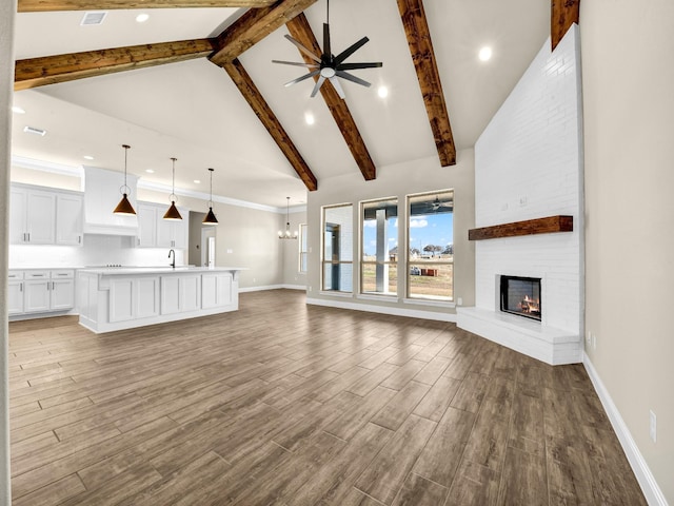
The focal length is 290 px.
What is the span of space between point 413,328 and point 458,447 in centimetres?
315

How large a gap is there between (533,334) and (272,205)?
9.29 m

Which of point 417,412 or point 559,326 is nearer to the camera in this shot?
point 417,412

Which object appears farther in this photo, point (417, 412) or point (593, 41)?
point (593, 41)

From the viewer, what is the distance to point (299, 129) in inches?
241

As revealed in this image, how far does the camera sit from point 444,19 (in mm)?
3770

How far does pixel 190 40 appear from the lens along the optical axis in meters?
4.26

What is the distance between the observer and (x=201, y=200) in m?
8.99

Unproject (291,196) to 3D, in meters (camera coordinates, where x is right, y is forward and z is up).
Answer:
(-1.53, 9.54, 1.88)

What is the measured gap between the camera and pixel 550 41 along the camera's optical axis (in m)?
3.60

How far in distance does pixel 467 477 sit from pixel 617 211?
208 centimetres

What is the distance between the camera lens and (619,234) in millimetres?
2041

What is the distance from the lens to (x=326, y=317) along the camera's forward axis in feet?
18.9

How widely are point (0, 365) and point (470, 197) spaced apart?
5799 millimetres

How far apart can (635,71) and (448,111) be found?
3.34 meters

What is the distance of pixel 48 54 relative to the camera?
3227 mm

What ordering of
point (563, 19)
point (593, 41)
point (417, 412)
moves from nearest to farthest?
point (417, 412) < point (593, 41) < point (563, 19)

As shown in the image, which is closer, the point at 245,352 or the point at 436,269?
the point at 245,352

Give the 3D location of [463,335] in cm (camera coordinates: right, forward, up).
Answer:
(196, 442, -128)

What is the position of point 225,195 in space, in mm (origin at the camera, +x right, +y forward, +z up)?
(-3599, 9266, 1859)

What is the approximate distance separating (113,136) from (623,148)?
6.57 metres

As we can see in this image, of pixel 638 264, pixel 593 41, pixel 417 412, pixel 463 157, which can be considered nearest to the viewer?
pixel 638 264

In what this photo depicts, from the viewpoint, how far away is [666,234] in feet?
4.54
